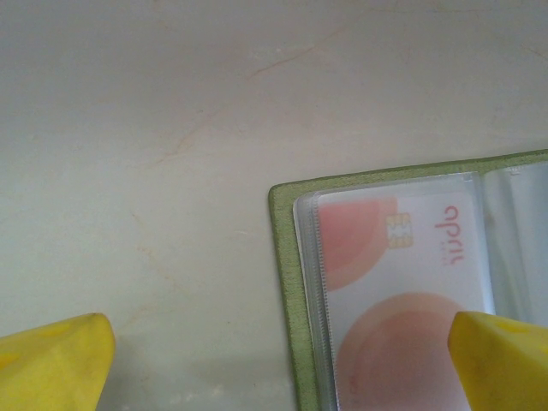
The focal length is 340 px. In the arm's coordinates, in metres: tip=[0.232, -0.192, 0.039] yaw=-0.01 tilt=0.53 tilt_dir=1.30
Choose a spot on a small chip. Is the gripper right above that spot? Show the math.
Small chip: pixel (399, 230)
Going straight down, the gripper lands at: (269, 309)
Error right in the image: about 0.042 m
Error up in the image: about 0.026 m
Image right, in the arm's axes = (cos(yaw), sin(yaw)) = (cos(-0.01), sin(-0.01)) = (1.000, -0.010)
Image up, in the arm's axes = (-sin(yaw), cos(yaw)) = (0.010, 1.000)
Move = error right * image right + error up * image up = 0.042 * (1.000, -0.010) + 0.026 * (0.010, 1.000) = (0.042, 0.026) m
Goal = tip + move = (0.232, -0.192) + (0.042, 0.026) = (0.274, -0.166) m
Distance to move = sqrt(0.042^2 + 0.026^2) = 0.049 m
Lined up (within 0.02 m)? 0.049 >= 0.02, so no
